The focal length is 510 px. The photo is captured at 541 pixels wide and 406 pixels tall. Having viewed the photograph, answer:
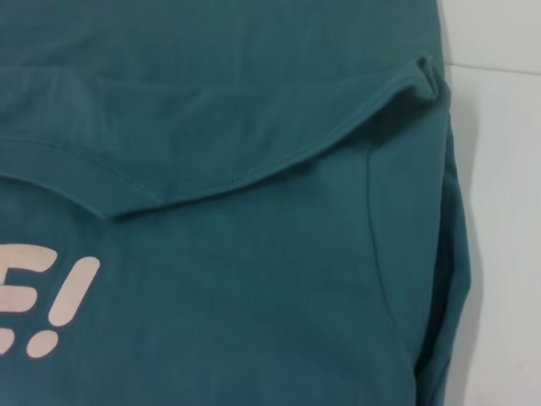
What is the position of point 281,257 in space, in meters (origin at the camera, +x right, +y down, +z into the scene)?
(0.003, 0.025, 0.240)

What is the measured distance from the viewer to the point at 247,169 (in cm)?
26.9

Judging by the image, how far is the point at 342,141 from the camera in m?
0.273

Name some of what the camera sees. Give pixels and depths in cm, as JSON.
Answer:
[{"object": "neckline", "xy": [254, 173], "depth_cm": 26.7}]

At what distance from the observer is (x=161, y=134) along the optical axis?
28.9 cm

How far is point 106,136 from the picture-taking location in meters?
0.292

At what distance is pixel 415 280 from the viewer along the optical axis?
22.5 cm

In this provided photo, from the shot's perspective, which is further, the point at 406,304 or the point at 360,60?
the point at 360,60

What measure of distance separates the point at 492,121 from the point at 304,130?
10.2cm

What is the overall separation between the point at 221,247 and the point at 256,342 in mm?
51

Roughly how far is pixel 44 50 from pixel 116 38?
0.047 metres

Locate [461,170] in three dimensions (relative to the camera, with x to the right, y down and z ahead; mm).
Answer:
(95, -18, 264)

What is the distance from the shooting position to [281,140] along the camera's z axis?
0.278m

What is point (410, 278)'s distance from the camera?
8.89 inches

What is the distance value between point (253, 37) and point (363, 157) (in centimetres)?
12.4

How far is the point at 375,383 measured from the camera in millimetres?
201

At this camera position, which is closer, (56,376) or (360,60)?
(56,376)
